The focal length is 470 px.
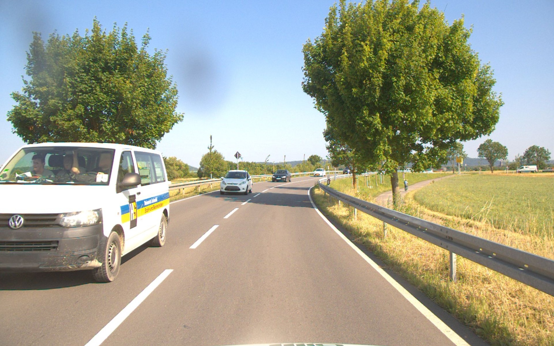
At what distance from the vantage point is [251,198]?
82.6ft

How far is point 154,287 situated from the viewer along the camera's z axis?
6143mm

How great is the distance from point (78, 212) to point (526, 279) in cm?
579

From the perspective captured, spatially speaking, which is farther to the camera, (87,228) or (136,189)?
(136,189)

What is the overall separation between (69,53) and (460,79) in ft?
58.4

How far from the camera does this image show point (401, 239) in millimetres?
9953

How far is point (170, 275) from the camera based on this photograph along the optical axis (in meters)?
6.83

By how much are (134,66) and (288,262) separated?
1928cm

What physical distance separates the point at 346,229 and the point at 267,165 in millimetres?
64775

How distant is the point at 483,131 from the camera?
2120 centimetres

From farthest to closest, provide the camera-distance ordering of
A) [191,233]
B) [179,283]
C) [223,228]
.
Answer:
[223,228] > [191,233] > [179,283]

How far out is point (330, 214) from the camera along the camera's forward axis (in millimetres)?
16524

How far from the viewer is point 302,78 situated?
75.9 feet

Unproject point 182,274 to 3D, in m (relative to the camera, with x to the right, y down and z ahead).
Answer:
(-1.37, 1.42, 6.84)

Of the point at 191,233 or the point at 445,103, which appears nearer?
the point at 191,233

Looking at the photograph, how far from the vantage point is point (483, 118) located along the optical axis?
20861mm

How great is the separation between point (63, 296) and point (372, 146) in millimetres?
14522

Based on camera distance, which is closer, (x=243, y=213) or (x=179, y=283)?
(x=179, y=283)

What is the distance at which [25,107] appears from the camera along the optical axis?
20.7 meters

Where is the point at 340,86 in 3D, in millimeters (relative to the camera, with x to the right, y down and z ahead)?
(2640, -3397, 19322)

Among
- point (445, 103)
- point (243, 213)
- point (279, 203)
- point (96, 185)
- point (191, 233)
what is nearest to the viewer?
point (96, 185)

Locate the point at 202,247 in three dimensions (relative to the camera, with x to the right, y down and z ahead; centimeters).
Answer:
(-149, 141, 934)

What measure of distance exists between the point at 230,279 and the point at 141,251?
267 cm
